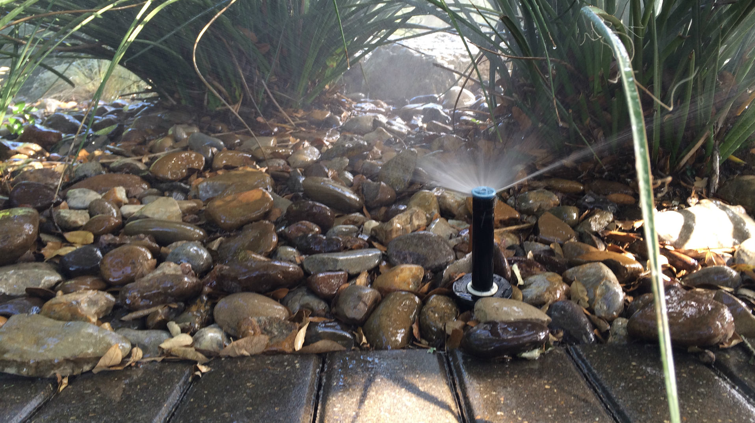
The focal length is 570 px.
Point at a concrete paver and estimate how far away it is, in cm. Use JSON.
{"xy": [386, 387], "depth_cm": 44.9}
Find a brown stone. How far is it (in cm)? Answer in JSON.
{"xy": [238, 209], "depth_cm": 73.3}
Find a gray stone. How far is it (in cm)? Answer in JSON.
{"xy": [343, 261], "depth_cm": 61.0}
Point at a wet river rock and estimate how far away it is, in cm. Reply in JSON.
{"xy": [685, 320], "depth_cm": 48.0}
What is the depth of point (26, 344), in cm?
48.6
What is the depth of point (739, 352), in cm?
47.4
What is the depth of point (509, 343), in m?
0.466
